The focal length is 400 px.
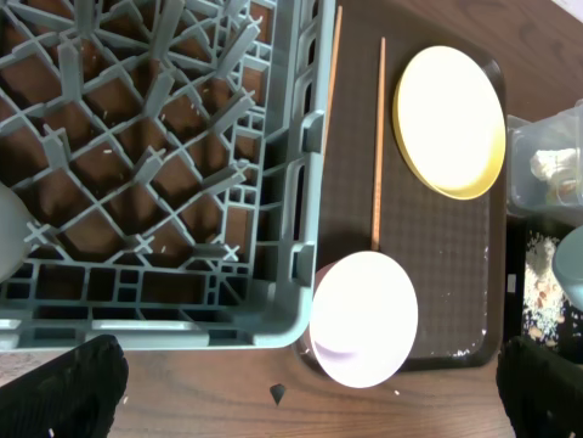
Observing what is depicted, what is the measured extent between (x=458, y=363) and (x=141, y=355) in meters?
0.36

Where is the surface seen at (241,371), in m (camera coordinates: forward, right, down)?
(0.347, -0.044, 0.134)

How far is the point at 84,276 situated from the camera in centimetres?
28.3

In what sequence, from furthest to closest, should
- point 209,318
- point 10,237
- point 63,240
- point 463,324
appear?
point 463,324
point 209,318
point 63,240
point 10,237

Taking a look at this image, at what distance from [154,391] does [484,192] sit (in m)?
0.44

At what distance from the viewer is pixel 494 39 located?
54.4 centimetres

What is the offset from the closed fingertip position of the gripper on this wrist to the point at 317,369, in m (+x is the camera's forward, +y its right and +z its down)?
(0.284, 0.023, 0.111)

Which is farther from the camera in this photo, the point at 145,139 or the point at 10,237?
the point at 145,139

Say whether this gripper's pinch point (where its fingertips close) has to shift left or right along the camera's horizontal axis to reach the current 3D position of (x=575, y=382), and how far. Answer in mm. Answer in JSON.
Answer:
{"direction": "right", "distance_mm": 48}

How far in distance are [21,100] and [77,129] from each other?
1.54 inches

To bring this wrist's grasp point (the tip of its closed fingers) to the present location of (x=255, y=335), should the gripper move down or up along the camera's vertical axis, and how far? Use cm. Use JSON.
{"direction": "down", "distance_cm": 4.0}

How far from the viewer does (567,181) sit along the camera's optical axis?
17.94 inches

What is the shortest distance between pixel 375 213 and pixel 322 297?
11.1cm

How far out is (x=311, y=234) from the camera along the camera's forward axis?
0.897 feet

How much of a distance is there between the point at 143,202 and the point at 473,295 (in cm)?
39.6

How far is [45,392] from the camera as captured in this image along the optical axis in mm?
74

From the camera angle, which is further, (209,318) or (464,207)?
(464,207)

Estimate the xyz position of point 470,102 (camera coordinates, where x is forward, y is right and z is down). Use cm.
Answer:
(49.8, 23.1, -14.9)

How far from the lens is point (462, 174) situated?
48.3 cm

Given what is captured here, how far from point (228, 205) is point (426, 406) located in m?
0.32

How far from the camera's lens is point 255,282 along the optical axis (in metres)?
0.33

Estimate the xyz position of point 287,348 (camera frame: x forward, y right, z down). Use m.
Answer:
(0.368, -0.004, 0.121)

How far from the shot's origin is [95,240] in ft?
0.96

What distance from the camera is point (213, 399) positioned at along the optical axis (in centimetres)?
33.4

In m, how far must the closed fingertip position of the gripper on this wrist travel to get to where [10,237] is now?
0.20

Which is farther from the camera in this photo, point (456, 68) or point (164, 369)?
point (456, 68)

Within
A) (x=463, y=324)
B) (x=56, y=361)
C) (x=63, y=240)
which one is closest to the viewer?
(x=56, y=361)
